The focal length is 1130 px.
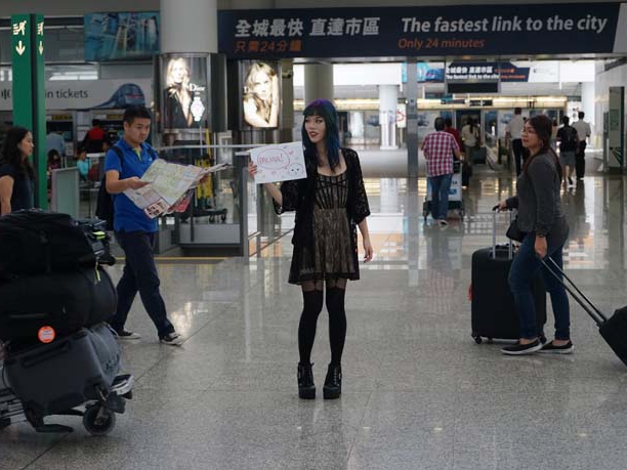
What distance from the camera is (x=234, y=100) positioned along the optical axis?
83.0ft

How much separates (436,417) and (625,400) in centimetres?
110

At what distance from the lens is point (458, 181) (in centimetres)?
1775

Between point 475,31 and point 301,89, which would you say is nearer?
point 475,31

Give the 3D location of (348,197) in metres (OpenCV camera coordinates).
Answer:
(0.19, -0.20, 6.07)

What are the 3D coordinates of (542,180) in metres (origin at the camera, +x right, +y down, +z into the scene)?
(1.39, -0.33, 6.89)

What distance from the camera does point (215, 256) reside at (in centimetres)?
1355

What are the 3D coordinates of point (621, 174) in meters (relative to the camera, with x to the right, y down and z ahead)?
(8.05, -1.58, 29.58)

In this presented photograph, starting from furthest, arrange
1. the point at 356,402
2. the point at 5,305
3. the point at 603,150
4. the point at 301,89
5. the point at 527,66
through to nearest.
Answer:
the point at 301,89
the point at 527,66
the point at 603,150
the point at 356,402
the point at 5,305

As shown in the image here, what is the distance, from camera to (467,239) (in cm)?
1469

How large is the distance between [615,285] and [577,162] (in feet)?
59.3

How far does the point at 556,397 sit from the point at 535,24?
64.4ft

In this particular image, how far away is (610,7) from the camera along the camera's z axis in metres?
24.5

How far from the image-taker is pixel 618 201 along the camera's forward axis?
20.5 metres

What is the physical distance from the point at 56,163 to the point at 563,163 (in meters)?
11.7

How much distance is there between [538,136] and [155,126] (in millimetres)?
16881

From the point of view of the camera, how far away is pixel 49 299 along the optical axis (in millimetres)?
5170

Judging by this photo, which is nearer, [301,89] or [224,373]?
[224,373]

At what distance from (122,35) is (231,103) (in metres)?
3.02

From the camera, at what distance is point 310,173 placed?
237 inches

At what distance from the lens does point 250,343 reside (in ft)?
25.6

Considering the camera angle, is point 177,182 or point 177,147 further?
point 177,147

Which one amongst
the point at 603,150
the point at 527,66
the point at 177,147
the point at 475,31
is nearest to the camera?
the point at 177,147
